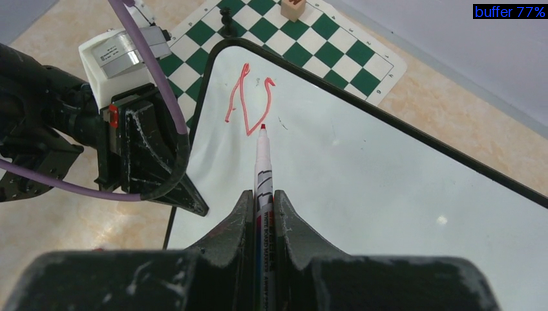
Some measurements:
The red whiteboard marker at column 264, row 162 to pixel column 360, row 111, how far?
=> Approx. 8.0 cm.
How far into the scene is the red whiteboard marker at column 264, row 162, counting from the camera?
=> Approx. 14.8 cm.
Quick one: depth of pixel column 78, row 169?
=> Approx. 39.9 cm.
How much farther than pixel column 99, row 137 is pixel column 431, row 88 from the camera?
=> Approx. 20.5 cm.
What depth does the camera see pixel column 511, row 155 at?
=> Approx. 41.9 cm.
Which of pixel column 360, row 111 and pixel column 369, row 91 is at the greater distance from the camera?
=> Pixel column 369, row 91.
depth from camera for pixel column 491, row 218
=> Approx. 18.4 cm.
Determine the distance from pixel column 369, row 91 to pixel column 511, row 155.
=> Approx. 23.5 cm.
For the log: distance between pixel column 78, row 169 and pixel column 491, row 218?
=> Approx. 47.8 cm.
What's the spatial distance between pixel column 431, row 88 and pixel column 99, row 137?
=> Approx. 45.7 cm.
